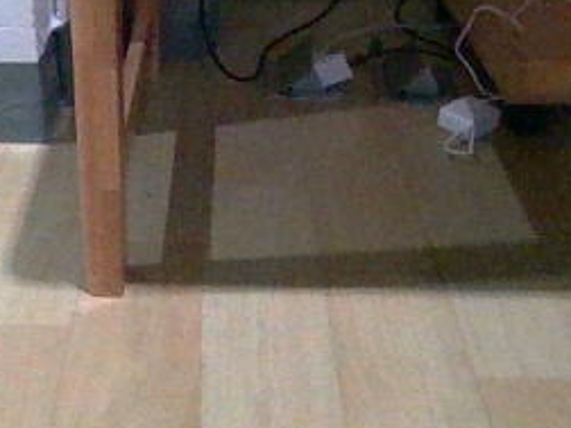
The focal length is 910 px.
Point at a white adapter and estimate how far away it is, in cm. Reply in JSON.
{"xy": [470, 118], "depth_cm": 112.8}
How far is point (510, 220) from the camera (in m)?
0.99
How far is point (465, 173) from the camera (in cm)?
107.0
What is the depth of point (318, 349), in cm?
82.1
